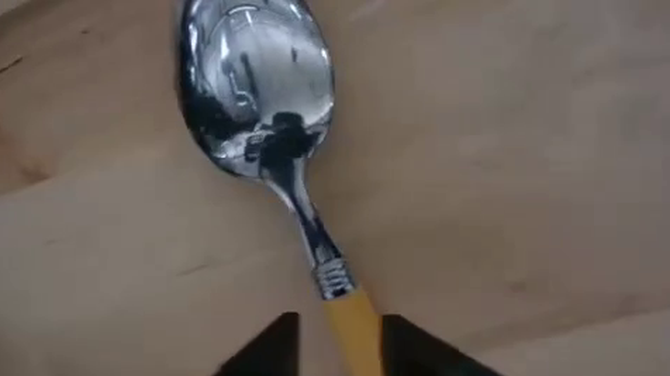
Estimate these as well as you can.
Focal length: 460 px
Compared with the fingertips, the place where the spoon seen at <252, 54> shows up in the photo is higher.
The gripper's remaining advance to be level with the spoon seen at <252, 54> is 0.030 m.
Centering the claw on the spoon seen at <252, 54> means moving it 0.024 m to the left and 0.065 m up.
